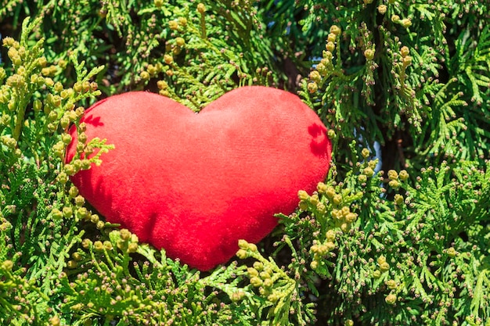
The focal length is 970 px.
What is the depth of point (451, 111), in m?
0.686
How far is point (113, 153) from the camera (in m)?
0.630
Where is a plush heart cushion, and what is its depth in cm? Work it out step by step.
Location: (203, 168)
Edge pixels: (73, 180), (329, 156)
Size in the image = sqrt((329 - 73)^2 + (180 - 156)^2) = 257 px
Real size: about 16.8 cm
Depth = focal length * real size / size in the image = 970 * 16.8 / 257 = 63.4 cm
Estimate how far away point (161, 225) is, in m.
0.630
